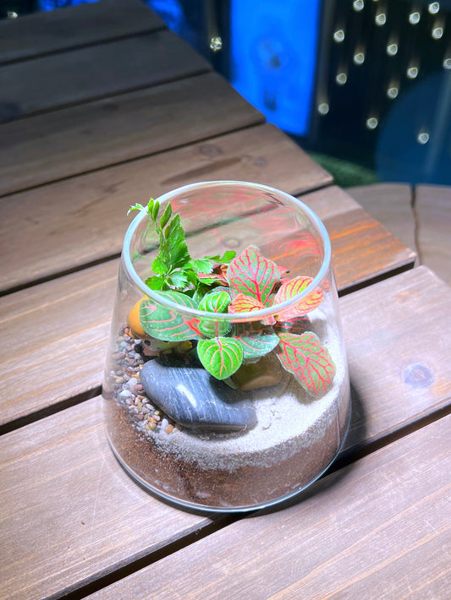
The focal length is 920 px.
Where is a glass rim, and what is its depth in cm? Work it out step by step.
Location: (228, 315)
Edge pixels: (122, 258), (330, 254)
Apparent size = sqrt((330 - 122)^2 + (258 - 254)^2) = 208 px
Actual size: about 8.9 cm
Depth = focal length * actual size / apparent size = 920 * 8.9 / 208 = 39.4 cm
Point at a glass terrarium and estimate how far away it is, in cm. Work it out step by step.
Location: (225, 348)
Edge pixels: (225, 181), (225, 510)
Apparent size = 510 - 181 = 329 px
Actual size: about 14.7 cm
Depth = focal length * actual size / apparent size = 920 * 14.7 / 329 = 41.1 cm
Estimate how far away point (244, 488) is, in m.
0.411
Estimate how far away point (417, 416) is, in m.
0.463
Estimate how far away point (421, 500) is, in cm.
42.9
